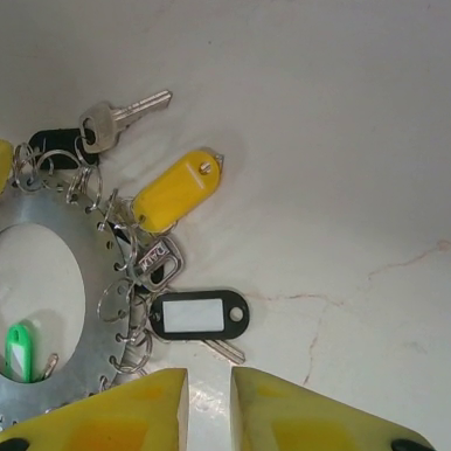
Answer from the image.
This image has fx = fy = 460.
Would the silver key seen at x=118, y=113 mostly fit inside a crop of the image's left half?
yes
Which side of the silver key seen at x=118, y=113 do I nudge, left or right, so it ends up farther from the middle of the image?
right
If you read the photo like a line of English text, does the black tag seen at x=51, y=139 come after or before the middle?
before
